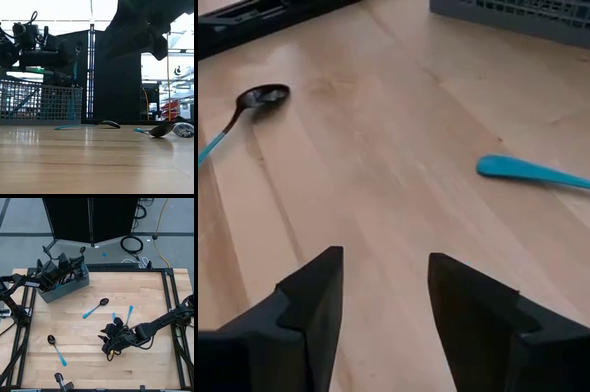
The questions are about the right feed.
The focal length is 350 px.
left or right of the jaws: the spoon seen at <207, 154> left
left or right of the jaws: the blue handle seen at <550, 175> right
